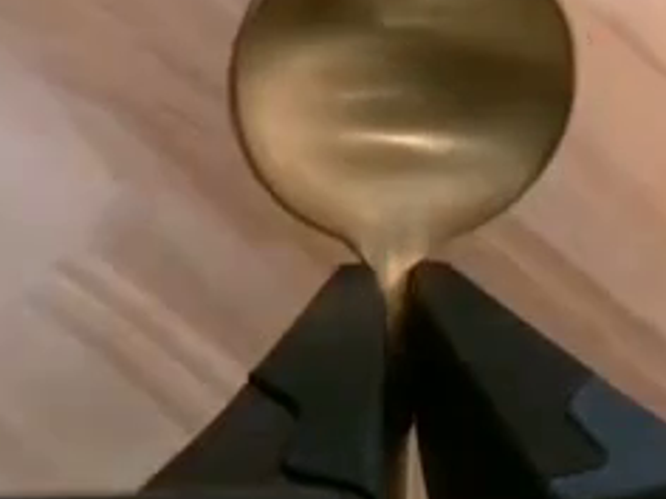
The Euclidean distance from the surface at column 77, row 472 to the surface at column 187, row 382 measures 0.021 meters.
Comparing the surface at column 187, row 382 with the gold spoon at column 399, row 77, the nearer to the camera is the gold spoon at column 399, row 77.
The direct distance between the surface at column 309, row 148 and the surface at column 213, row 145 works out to 0.043 meters.
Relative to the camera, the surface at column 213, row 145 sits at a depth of 0.146 meters.
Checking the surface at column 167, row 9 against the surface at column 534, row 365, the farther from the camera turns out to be the surface at column 167, row 9.
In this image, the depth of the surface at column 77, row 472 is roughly 0.140 meters.
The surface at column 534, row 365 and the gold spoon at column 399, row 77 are 0.043 meters apart.
